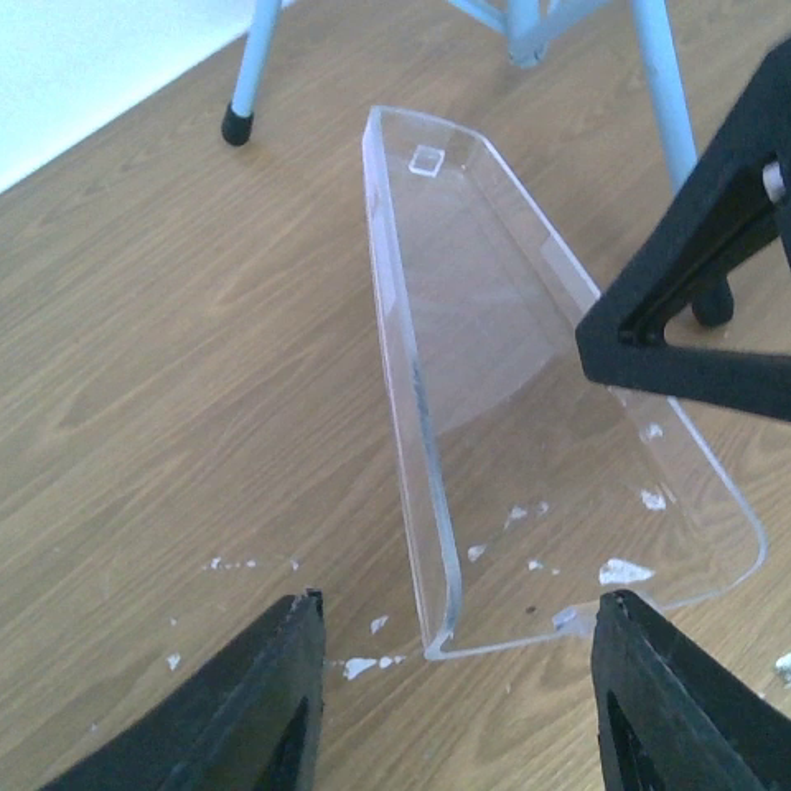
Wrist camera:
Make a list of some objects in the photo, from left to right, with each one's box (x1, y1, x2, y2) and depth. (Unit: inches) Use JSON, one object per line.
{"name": "light blue metal stand", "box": [222, 0, 283, 145], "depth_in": 14.8}
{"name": "light blue metal stand", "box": [448, 0, 697, 191], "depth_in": 14.4}

